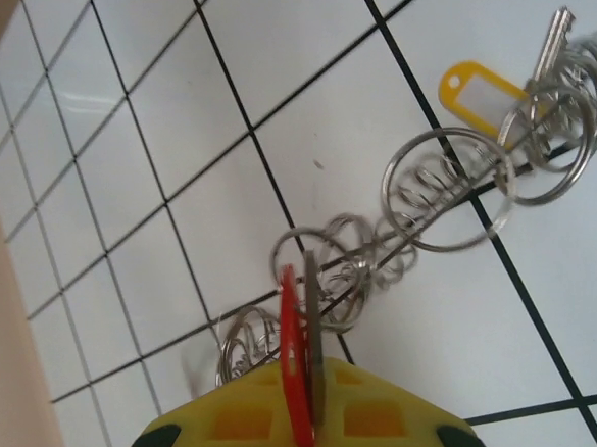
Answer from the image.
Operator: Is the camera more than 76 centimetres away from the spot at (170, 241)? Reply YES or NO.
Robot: NO
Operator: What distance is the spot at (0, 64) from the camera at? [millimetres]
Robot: Maybe 468 millimetres.
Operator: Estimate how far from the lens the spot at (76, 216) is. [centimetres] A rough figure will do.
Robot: The spot at (76, 216) sits about 39 centimetres away.
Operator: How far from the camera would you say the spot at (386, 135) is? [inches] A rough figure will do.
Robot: It's about 8 inches away.
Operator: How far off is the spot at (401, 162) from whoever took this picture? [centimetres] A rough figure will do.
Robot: That's 21 centimetres.
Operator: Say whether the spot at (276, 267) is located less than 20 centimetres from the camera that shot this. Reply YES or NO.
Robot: NO
